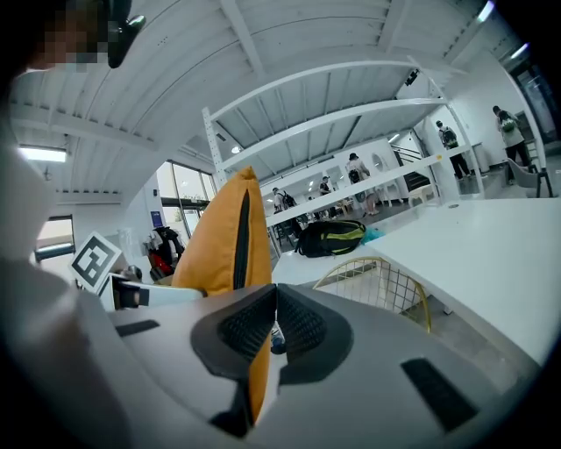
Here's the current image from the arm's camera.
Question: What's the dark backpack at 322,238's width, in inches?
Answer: It's about 8.0in across.

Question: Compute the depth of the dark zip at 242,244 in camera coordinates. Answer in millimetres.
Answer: Around 151mm.

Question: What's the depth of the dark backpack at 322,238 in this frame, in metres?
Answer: I'd estimate 0.799m.

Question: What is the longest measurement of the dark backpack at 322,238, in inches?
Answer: Looks like 15.8in.

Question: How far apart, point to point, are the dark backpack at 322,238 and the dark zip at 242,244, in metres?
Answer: My estimate is 0.721m.

